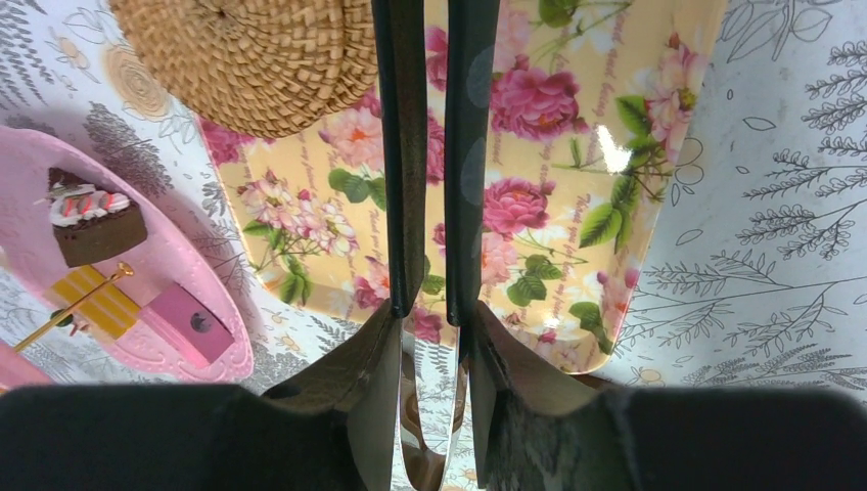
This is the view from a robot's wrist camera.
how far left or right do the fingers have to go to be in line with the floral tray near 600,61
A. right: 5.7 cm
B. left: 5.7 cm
A
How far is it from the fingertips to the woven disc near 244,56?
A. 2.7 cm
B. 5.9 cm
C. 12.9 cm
C
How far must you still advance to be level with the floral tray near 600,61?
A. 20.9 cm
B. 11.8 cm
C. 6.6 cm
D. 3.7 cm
C
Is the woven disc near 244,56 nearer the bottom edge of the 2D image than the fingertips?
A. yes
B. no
B
